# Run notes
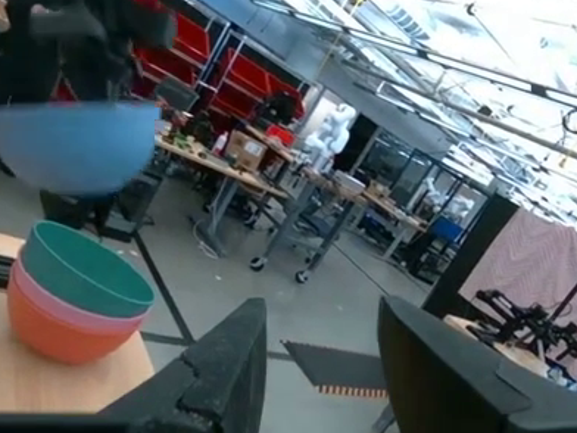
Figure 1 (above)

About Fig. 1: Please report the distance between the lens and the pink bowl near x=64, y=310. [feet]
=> 1.4 feet
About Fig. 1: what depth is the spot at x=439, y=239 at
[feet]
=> 17.4 feet
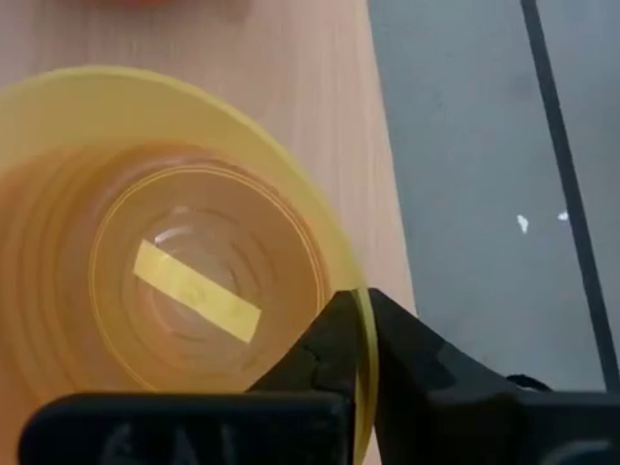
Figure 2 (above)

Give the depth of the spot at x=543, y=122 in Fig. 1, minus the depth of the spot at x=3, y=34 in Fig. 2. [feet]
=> 15.1 feet
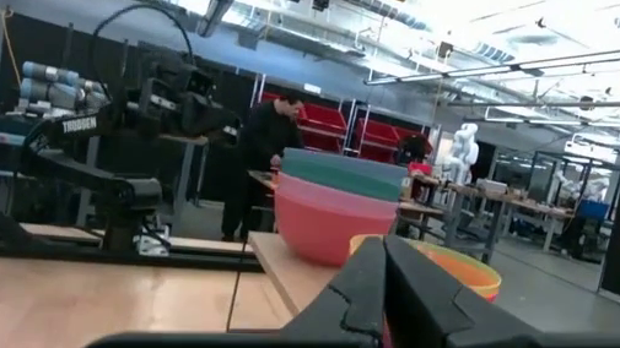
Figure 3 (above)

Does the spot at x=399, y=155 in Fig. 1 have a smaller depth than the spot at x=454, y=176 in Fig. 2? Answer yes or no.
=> no
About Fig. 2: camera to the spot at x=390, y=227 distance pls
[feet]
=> 0.7 feet
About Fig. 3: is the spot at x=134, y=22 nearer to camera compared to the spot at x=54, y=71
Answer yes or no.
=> no
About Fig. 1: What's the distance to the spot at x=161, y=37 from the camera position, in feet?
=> 1.6 feet
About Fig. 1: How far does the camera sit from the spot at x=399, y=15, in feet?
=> 16.8 feet
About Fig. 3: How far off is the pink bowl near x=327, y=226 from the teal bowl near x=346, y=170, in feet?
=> 0.2 feet
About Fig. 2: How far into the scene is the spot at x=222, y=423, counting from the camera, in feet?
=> 0.1 feet
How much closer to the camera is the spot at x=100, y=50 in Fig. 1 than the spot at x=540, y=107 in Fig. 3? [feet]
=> 15.9 feet
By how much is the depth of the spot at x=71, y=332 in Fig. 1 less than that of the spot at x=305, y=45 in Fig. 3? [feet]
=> 15.5 feet
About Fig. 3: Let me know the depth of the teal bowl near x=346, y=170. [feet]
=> 1.3 feet
